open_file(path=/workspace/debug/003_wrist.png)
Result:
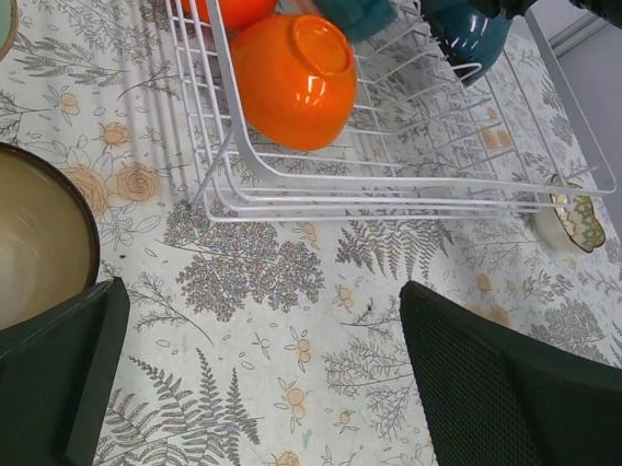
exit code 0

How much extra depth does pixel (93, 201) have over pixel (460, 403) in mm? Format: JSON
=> {"estimate_mm": 186}
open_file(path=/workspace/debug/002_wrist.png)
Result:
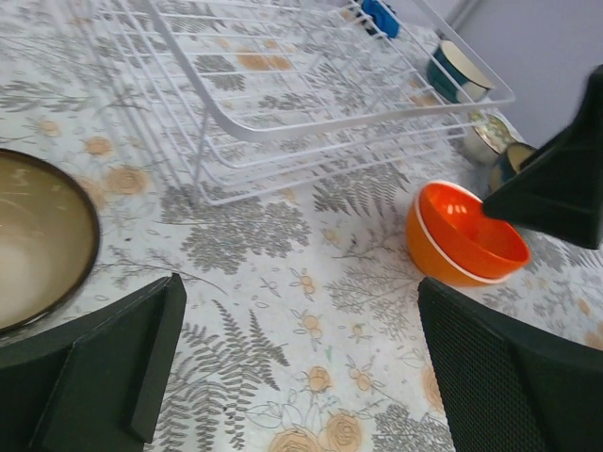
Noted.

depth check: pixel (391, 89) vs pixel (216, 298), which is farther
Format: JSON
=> {"estimate": "pixel (391, 89)"}
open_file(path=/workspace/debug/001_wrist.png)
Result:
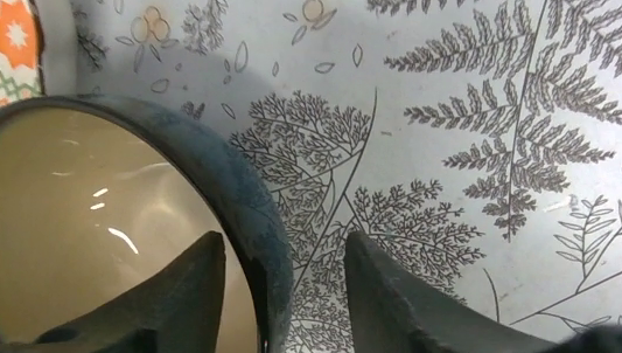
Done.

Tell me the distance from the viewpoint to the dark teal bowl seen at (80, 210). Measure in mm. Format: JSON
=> {"estimate_mm": 191}
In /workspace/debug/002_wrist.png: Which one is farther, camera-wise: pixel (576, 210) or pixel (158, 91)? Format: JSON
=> {"estimate": "pixel (158, 91)"}
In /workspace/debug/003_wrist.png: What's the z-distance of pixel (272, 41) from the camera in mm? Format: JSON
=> {"estimate_mm": 340}
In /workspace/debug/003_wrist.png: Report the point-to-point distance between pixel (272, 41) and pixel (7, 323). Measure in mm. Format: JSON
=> {"estimate_mm": 252}
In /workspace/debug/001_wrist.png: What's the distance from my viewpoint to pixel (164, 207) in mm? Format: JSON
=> {"estimate_mm": 207}
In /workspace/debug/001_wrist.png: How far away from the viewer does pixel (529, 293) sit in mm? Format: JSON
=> {"estimate_mm": 173}
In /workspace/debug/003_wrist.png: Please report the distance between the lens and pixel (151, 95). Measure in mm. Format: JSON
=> {"estimate_mm": 347}
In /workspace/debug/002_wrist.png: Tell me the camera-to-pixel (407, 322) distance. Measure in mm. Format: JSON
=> {"estimate_mm": 362}
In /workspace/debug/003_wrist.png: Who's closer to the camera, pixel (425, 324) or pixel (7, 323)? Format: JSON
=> {"estimate": "pixel (425, 324)"}
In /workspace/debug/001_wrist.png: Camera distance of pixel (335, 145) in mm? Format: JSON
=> {"estimate_mm": 183}
